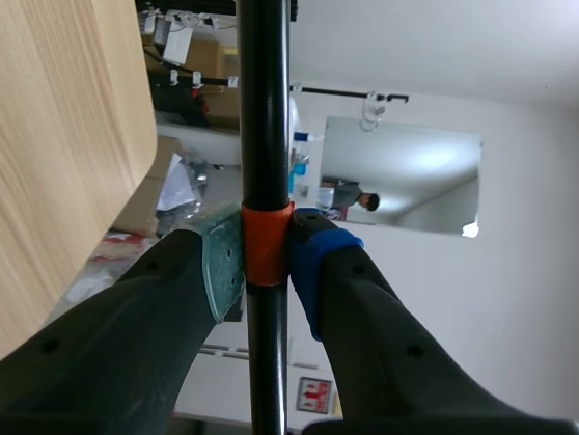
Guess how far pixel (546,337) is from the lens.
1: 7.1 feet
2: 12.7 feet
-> 1
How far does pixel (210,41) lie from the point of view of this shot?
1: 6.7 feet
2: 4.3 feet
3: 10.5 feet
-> 1
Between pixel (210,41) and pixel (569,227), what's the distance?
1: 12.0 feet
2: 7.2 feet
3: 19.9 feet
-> 2
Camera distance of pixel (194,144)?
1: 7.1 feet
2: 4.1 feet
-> 1
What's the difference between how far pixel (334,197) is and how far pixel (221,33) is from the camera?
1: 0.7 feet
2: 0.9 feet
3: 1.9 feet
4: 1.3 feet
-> 4
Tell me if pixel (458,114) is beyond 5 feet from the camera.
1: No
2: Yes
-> 2
